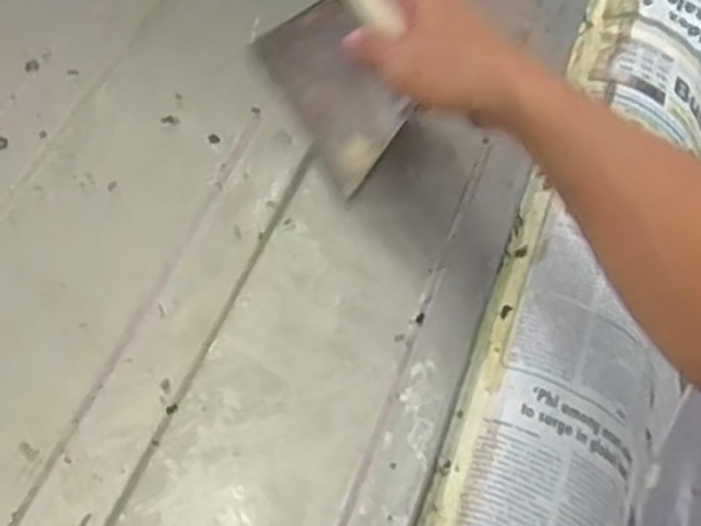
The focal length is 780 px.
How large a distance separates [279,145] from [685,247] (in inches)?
10.17

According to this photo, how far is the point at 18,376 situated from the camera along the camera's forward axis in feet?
1.401

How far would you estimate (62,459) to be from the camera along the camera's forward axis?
0.407 metres

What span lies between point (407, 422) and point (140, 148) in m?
0.247

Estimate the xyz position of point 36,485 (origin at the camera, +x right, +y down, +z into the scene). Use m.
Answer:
(-0.166, 0.117, 0.400)

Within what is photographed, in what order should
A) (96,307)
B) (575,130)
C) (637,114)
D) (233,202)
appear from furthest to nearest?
(637,114) > (233,202) > (96,307) > (575,130)

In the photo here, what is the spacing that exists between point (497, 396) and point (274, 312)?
0.144 m

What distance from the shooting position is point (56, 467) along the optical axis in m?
0.405

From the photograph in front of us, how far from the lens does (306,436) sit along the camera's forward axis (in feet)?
1.470

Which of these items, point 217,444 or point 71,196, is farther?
point 71,196

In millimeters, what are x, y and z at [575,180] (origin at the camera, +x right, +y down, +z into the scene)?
(118, -44, 421)

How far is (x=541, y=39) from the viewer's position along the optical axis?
612mm

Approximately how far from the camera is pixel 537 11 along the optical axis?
0.631m

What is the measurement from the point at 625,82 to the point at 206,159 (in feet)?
1.081

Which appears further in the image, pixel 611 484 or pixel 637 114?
pixel 637 114

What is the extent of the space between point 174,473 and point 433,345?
17.2cm

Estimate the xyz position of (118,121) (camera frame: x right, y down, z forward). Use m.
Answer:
(-0.158, -0.096, 0.512)

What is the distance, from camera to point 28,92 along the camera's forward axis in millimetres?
512

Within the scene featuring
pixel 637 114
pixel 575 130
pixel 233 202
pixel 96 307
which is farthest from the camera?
pixel 637 114

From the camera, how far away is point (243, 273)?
1.562ft

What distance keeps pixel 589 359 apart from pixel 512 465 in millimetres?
88

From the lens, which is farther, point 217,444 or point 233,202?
point 233,202

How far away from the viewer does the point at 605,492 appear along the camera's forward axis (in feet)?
1.564
